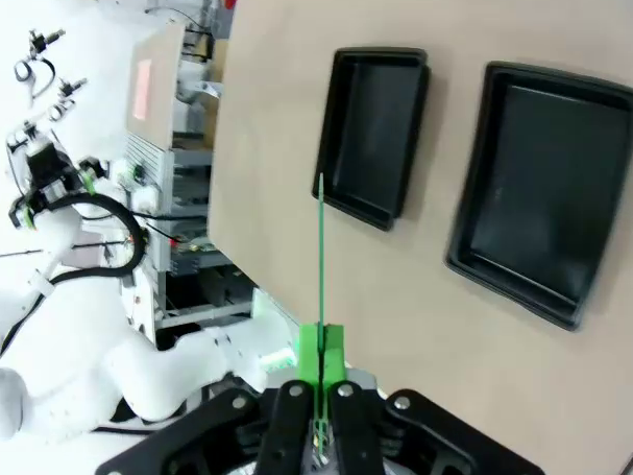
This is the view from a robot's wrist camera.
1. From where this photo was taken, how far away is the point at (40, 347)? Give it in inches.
100.0 in
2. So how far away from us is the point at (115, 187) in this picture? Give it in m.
2.282 m
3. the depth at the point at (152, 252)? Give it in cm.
180.4 cm
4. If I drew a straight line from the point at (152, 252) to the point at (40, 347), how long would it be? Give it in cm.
196.3 cm
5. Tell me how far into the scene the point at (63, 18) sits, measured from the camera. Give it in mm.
2101 mm
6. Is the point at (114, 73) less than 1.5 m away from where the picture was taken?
No
